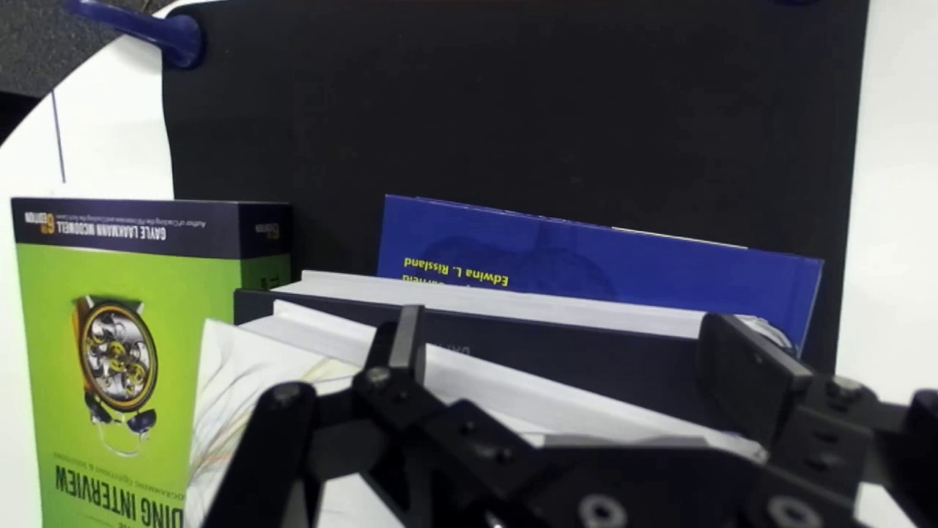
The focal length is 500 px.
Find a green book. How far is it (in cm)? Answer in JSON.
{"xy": [133, 287], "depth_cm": 28.9}
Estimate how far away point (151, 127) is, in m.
0.335
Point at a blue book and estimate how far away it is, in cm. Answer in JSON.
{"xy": [631, 256], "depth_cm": 21.0}
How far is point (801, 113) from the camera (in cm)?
21.6
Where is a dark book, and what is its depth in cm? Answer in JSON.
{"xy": [571, 353], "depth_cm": 17.2}
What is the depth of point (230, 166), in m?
0.317
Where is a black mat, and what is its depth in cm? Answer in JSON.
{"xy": [512, 111], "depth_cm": 25.5}
